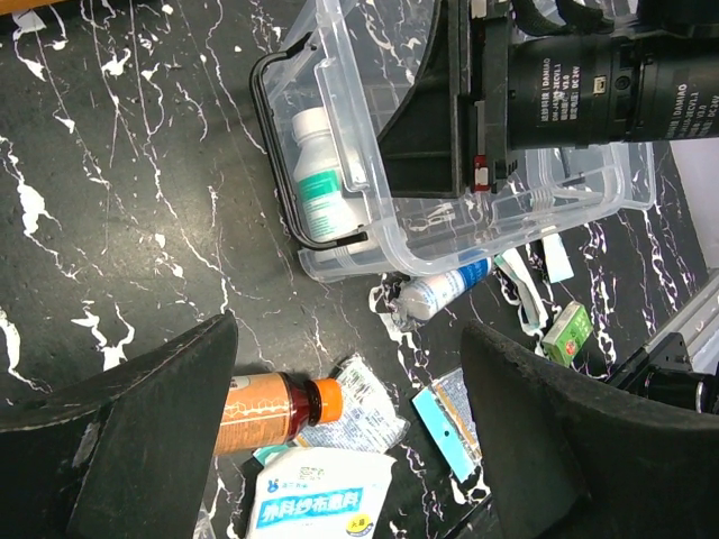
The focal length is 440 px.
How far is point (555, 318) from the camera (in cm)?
45.0
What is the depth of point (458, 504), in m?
0.37
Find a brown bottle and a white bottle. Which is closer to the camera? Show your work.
Brown bottle: at (267, 407), depth ≈ 25.3 cm
White bottle: at (425, 297), depth ≈ 33.5 cm
Depths: 25.3 < 33.5
Answer: brown bottle
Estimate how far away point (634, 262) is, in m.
0.53
